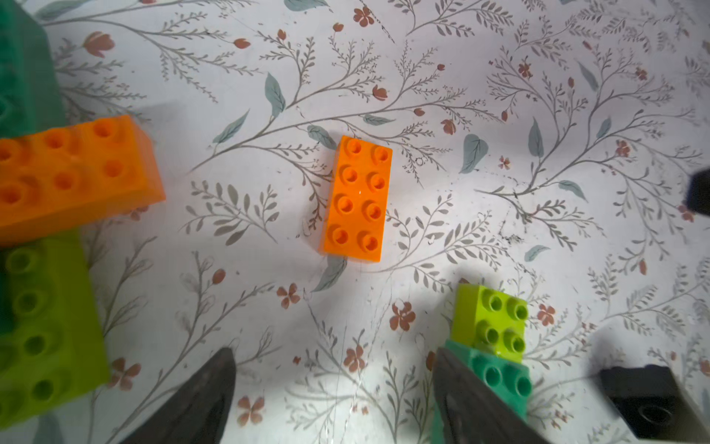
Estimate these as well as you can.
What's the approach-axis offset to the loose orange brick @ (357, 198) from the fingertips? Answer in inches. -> ~2.6 in
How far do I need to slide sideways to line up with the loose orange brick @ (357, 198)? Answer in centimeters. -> Right 1.1 cm
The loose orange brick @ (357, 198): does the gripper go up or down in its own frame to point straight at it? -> Up
